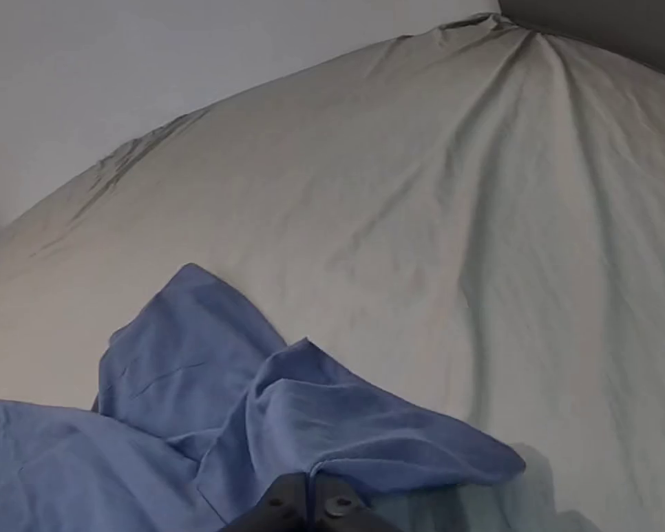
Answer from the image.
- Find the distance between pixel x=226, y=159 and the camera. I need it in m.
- ~0.672 m
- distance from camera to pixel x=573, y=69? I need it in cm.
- ~55.1 cm
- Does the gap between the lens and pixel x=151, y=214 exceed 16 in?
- Yep
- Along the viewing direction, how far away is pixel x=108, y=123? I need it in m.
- ~1.102 m
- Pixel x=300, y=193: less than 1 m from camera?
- Yep
